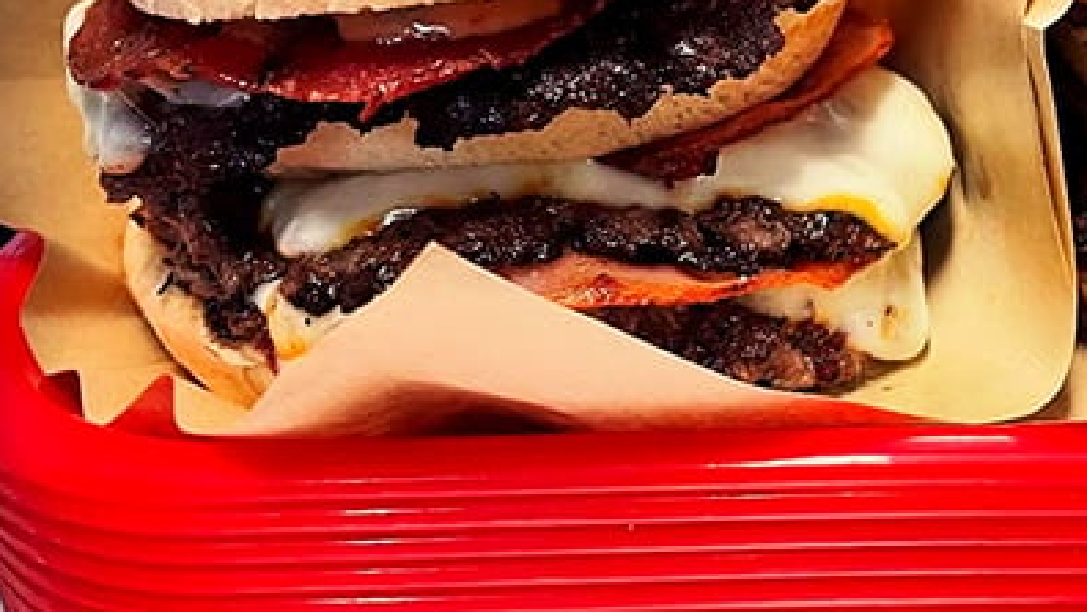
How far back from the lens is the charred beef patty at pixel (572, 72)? Estimated at 0.330 metres.
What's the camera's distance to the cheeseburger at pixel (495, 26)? Approximately 0.327 metres.
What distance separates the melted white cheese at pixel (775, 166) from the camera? Roughly 0.353 metres from the viewpoint.
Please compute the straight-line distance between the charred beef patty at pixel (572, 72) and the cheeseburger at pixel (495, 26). Roughly 0.012 metres.
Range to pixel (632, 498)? The depth is 0.315 metres.
